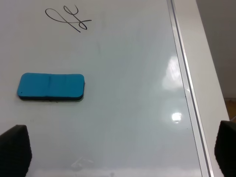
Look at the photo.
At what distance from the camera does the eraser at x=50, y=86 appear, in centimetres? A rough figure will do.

approximately 38 cm

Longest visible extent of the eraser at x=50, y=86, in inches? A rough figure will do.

approximately 4 in

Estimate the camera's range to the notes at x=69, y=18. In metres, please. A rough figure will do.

approximately 0.51 m

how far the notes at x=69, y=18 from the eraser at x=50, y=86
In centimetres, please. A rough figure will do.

approximately 20 cm

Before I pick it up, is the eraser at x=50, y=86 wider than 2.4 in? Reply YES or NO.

NO

